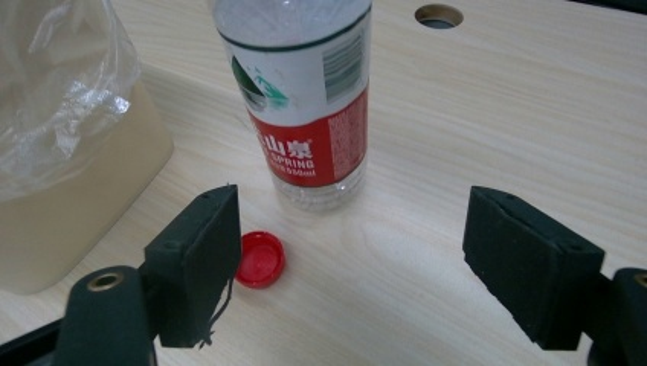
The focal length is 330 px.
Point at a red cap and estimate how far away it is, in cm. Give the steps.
Location: (261, 266)
Edge pixels: (260, 232), (260, 287)
Apparent size = 287 - 232 = 55 px
Actual size ~ 3.2 cm
Distance from the camera = focal length * actual size / apparent size = 330 * 3.2 / 55 = 19.2 cm
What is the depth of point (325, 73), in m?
0.127
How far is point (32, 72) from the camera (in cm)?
14.6
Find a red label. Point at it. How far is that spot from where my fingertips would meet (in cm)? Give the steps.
Where the fingertips would meet: pixel (349, 202), depth ~ 11.2 cm
Red label: pixel (315, 151), depth ~ 16.2 cm
Forward = object depth - fingertip depth = 16.2 - 11.2 = 5.0 cm
Right of the fingertips ~ -1.3 cm
Down from the fingertips ~ -2.2 cm
Straight-line distance = sqrt(forward**2 + right**2 + down**2) = sqrt(5.0**2 + (-1.3)**2 + (-2.2)**2) = 5.6 cm
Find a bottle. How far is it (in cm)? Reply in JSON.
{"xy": [298, 41], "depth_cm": 11.4}
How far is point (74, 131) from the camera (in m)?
0.156
